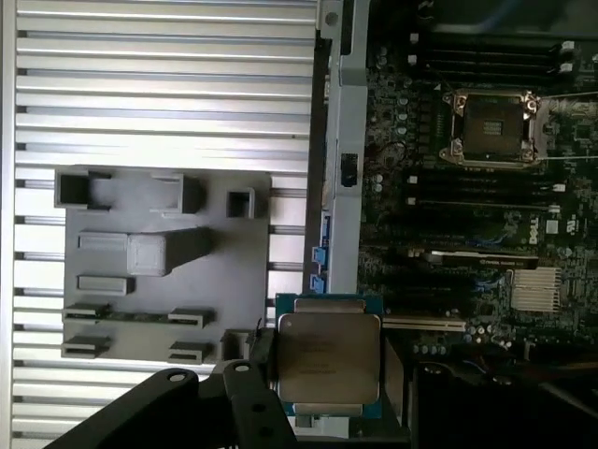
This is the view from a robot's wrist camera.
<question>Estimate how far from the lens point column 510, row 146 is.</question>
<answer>Approx. 36.5 cm.</answer>
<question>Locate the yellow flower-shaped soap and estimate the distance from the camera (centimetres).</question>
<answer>I can't spot any yellow flower-shaped soap.</answer>
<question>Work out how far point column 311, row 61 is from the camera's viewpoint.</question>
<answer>Approx. 38.7 cm.</answer>
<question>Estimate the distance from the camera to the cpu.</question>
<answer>Approx. 15.5 cm.</answer>
